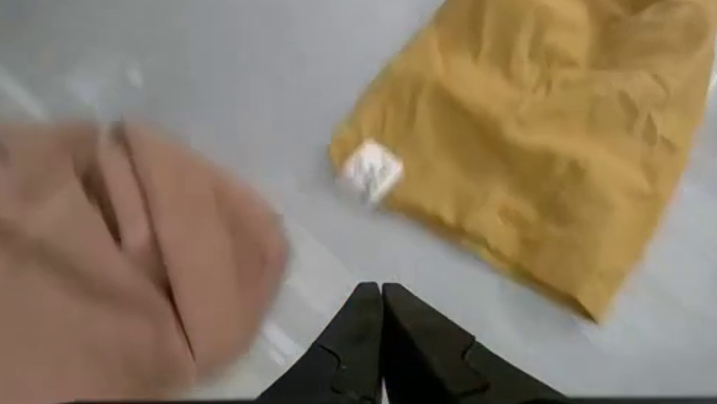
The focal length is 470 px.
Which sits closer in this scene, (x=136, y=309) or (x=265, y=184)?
(x=136, y=309)

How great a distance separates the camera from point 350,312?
0.283 feet

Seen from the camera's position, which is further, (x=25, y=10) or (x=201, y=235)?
(x=25, y=10)

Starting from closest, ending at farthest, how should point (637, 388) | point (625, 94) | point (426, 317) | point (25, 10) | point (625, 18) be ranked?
point (426, 317) < point (637, 388) < point (625, 94) < point (625, 18) < point (25, 10)

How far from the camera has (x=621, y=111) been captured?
0.335 m

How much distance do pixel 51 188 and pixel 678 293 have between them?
442 mm

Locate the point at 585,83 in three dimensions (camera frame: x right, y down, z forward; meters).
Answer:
(0.160, -0.083, 0.344)

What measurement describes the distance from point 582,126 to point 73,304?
37.6 centimetres

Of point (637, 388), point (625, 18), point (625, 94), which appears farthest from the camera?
point (625, 18)

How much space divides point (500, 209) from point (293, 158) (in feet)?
0.521

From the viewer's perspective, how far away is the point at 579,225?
0.317 m

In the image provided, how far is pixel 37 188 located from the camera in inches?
13.15

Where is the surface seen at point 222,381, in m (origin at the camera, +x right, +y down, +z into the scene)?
(-0.096, 0.126, 0.323)

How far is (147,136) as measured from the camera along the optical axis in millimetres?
352

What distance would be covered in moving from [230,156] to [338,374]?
12.99 inches

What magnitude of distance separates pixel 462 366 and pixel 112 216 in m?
0.330

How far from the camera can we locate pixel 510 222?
0.335 meters

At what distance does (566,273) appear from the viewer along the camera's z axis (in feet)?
1.014

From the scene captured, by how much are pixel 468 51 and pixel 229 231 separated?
230 mm

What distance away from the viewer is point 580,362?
1.028ft

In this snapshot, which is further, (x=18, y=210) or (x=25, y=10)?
(x=25, y=10)

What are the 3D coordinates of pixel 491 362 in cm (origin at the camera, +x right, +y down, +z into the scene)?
(1.9, 2.3, 6.9)

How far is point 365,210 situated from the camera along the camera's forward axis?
1.150ft
